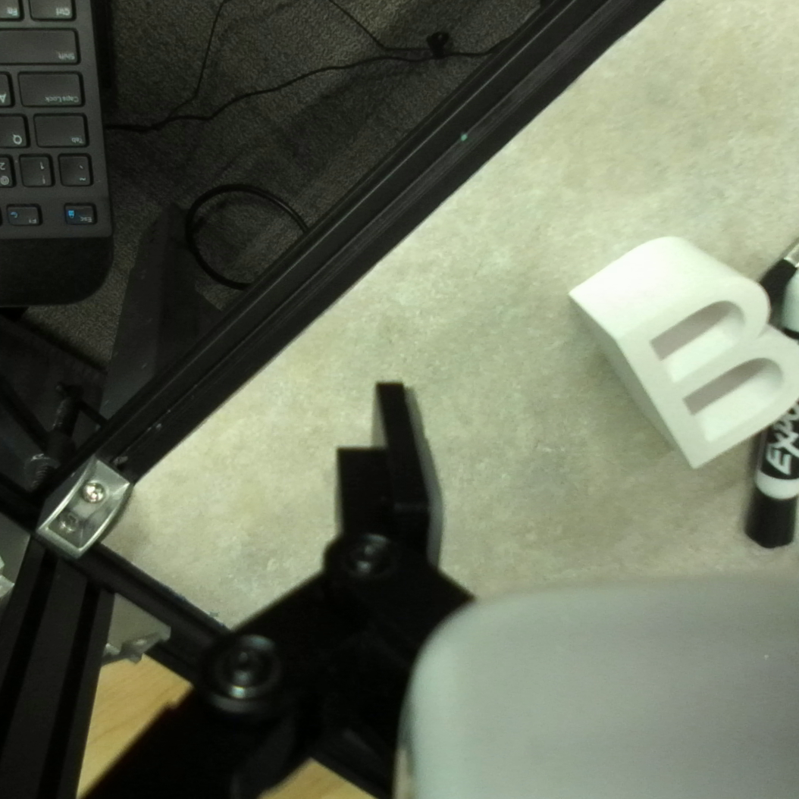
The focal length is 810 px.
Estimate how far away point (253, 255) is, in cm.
115.0
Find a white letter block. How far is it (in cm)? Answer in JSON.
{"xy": [712, 368], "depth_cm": 26.4}
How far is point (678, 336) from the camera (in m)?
0.267
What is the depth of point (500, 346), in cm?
29.8
